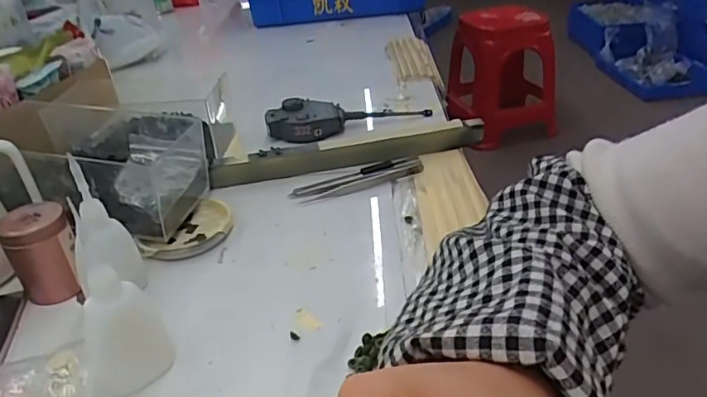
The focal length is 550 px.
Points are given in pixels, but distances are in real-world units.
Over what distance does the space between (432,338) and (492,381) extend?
0.034 meters

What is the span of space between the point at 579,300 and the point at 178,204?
0.359 meters

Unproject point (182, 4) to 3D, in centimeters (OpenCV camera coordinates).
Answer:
(-43.6, -49.5, 140.6)

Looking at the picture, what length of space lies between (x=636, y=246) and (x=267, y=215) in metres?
0.295

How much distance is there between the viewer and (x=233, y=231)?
18.37 inches

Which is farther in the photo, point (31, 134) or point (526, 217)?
point (31, 134)

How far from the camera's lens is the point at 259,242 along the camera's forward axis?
459 millimetres

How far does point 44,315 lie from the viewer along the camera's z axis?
405 millimetres

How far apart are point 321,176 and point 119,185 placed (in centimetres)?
18.4

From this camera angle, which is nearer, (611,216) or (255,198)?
(611,216)

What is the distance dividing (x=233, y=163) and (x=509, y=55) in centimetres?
187.8

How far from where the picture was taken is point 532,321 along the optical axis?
20.5 centimetres

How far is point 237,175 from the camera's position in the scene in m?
0.535

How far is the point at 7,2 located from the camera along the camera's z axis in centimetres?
68.5

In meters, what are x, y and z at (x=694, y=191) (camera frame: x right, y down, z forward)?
(0.179, -0.004, 0.290)

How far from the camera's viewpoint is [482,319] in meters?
0.215

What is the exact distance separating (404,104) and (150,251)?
0.362 meters

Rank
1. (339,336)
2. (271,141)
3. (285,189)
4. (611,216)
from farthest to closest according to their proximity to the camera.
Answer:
(271,141) → (285,189) → (339,336) → (611,216)

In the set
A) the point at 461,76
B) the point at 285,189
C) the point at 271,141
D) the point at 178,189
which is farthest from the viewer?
the point at 461,76

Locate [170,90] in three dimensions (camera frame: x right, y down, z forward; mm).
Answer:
(-335, -198, 1012)

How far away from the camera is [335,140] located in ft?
2.037

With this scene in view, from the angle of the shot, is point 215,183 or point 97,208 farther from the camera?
point 215,183

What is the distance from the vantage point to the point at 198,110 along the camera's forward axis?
0.639 meters
